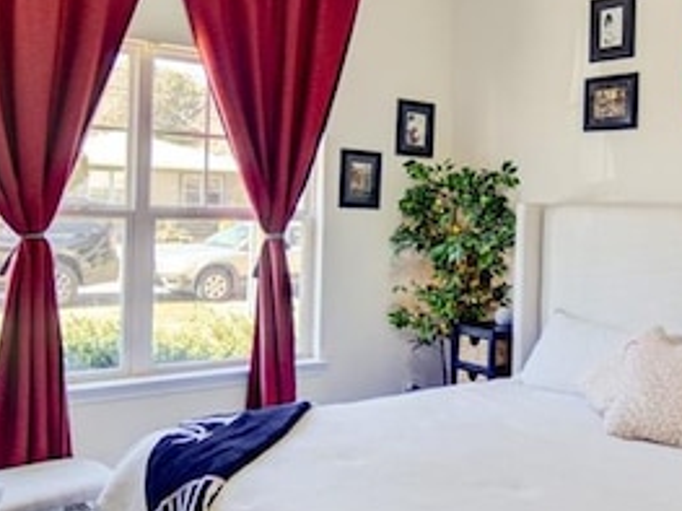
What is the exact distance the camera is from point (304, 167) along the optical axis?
3992 millimetres

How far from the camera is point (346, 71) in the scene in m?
4.19

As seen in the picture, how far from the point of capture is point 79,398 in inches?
142

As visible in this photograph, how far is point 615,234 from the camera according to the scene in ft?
11.4

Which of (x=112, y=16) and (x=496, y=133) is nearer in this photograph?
(x=112, y=16)

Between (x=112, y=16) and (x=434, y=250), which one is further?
(x=434, y=250)

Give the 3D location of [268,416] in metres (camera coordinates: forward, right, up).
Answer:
(2.79, -0.23, -0.53)

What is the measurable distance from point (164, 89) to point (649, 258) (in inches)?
89.6

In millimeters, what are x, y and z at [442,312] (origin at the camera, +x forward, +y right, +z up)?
(4208, 531, -287)

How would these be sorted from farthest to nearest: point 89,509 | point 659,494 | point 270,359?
1. point 270,359
2. point 89,509
3. point 659,494

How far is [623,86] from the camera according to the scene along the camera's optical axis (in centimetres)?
360

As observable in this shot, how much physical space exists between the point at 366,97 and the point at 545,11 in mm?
1018

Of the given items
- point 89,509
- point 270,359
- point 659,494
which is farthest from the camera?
point 270,359

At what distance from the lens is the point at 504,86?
13.9 ft

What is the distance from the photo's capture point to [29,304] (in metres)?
3.36

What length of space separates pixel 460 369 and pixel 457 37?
185cm

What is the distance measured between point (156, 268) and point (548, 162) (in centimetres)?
195

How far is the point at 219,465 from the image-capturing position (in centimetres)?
237

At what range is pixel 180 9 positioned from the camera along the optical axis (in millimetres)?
3726

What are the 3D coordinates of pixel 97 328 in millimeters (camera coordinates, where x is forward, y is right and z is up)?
(3721, -1047, -307)

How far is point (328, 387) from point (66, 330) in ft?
4.34

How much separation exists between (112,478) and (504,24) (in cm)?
293
